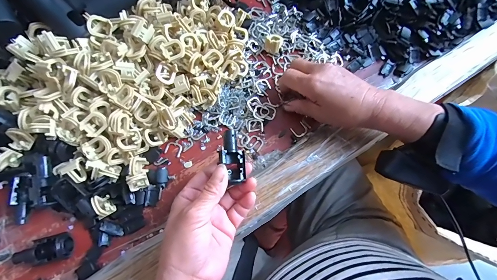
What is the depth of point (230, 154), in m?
0.248
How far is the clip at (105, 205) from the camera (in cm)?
27.9
